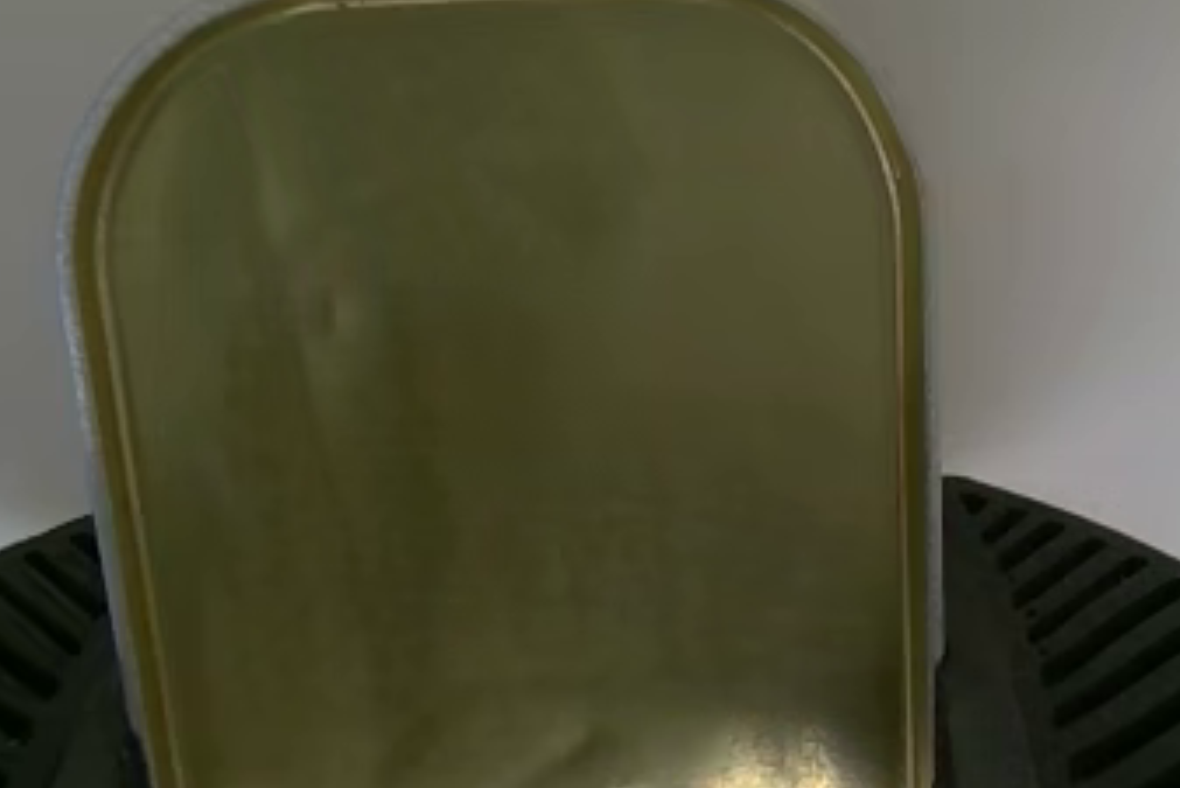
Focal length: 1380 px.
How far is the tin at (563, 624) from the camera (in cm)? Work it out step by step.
Physical span: about 5.2 cm
Opposite edges: (120, 644), (921, 608)
Span in pixels = sqrt((921 - 120)^2 + (644 - 608)^2) = 802 px
Depth = focal length * physical span / span in pixels = 1380 * 5.2 / 802 = 8.9 cm
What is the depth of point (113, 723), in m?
0.09
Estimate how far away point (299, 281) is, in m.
0.09
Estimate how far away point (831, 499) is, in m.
0.09
